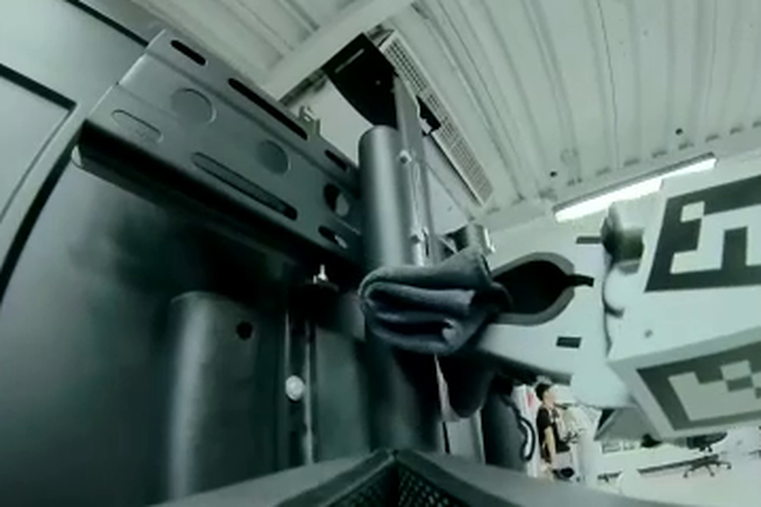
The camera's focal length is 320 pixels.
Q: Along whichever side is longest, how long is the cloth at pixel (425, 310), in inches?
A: About 3.1 inches
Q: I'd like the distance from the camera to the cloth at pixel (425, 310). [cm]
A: About 16.7 centimetres
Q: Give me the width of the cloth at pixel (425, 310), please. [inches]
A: About 1.8 inches
